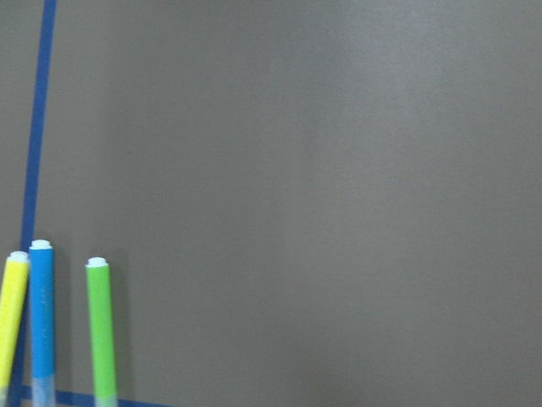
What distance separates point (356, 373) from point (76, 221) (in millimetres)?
228

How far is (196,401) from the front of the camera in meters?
0.301

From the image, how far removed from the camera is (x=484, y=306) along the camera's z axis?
291 millimetres

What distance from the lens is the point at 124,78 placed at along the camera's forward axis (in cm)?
31.1

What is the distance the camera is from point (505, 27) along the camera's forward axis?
29.6cm

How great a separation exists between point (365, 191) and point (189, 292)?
0.145 m

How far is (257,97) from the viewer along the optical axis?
12.00 inches

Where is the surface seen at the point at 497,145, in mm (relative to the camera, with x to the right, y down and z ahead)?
(155, -40, 293)

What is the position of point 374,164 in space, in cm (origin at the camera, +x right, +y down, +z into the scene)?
(7.2, -2.7, 29.8)

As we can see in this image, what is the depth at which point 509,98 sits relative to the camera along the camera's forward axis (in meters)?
0.294

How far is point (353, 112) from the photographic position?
29.9 centimetres

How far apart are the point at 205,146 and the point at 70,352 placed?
0.590ft

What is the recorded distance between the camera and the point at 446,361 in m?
0.293

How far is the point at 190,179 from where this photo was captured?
0.306 metres

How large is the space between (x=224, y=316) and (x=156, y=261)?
6.2 cm

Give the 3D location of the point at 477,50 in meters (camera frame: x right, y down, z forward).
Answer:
(0.143, -0.106, 0.296)

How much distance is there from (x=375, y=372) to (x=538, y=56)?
0.245 m

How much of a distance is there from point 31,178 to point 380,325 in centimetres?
27.5
